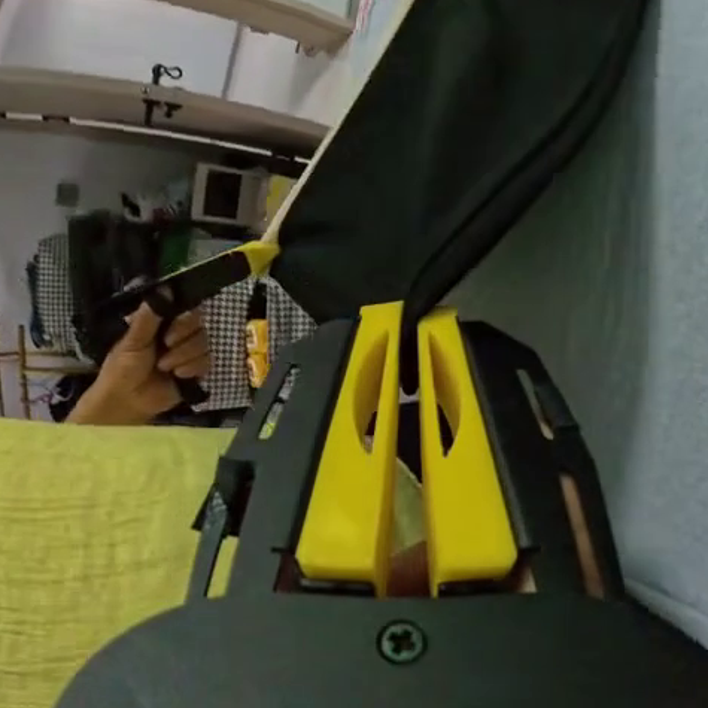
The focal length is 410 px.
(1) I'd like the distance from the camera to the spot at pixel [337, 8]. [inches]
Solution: roughly 59.1 in
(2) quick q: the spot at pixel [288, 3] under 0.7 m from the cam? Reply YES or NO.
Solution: NO
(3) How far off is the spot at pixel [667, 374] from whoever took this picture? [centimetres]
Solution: roughly 16.3 cm
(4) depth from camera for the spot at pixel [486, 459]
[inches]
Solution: roughly 2.9 in
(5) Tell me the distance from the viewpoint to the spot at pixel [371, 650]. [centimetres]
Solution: roughly 4.6 cm
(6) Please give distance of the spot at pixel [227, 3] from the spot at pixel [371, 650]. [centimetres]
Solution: roughly 214.0 cm
